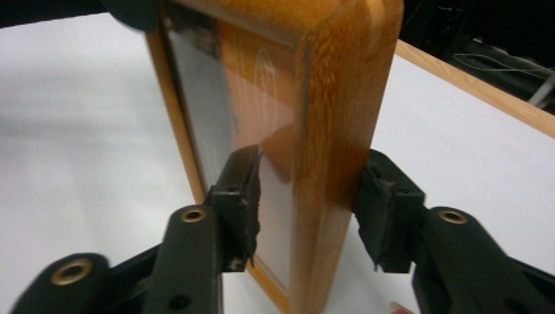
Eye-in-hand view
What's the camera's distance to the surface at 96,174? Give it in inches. 9.7 in
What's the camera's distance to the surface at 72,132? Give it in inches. 11.1 in
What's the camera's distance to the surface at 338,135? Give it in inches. 2.8 in
